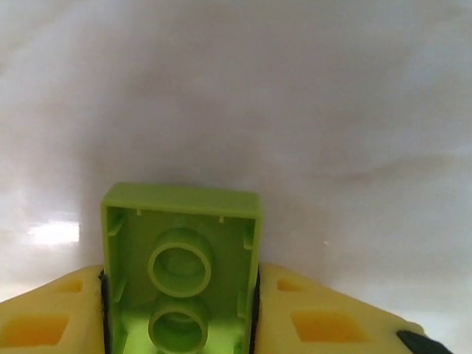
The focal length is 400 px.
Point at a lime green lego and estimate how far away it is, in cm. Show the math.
Position in the image: (183, 245)
Edge pixels: (108, 279), (255, 279)
Size in pixels = 255 - 108 = 147 px
Actual size ≈ 3.1 cm
Distance from the camera = focal length · actual size / size in pixels = 400 · 3.1 / 147 = 8.4 cm
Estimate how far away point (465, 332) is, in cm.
9.5
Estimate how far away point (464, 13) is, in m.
0.075
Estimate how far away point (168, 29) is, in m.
0.081
